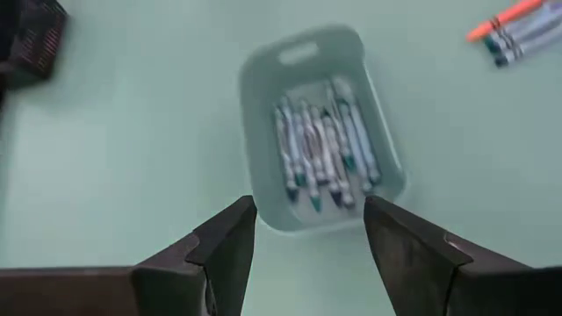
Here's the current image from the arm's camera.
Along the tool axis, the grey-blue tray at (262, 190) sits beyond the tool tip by 9.0 cm.
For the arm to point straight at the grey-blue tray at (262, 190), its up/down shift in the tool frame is 3.5 cm down.
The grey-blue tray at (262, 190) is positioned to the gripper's left.
